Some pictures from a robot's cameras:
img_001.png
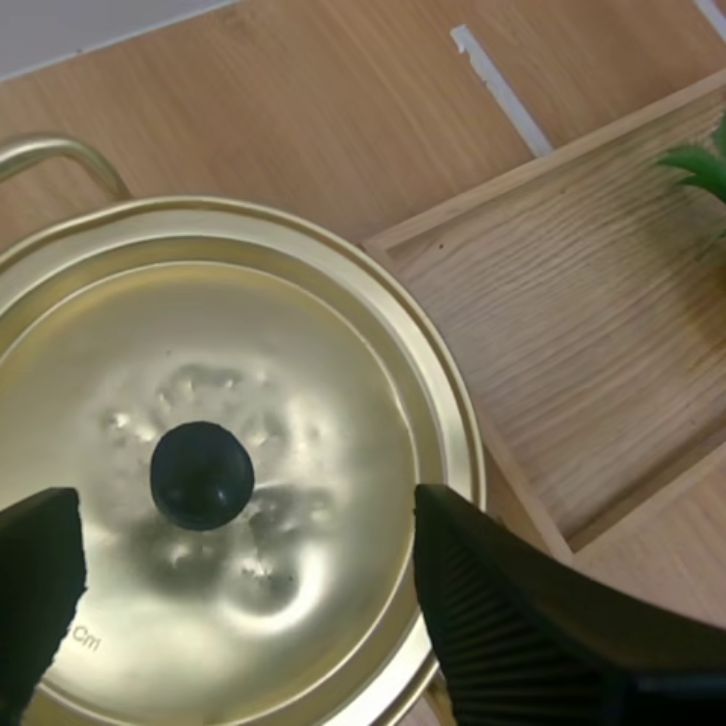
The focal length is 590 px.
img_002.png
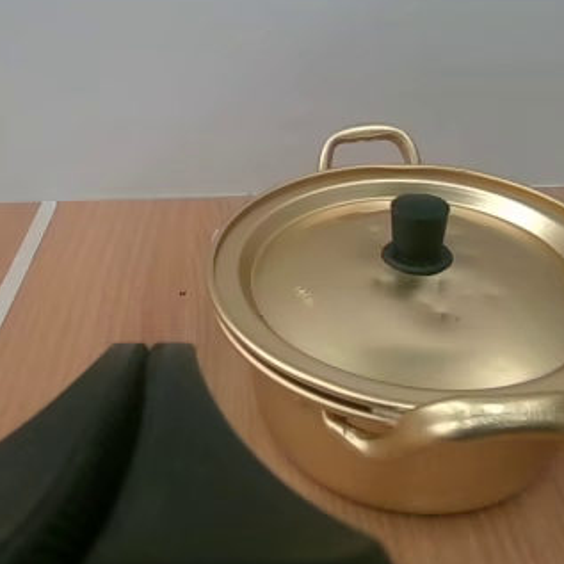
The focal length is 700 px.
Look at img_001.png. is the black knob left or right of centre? left
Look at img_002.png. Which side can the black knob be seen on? right
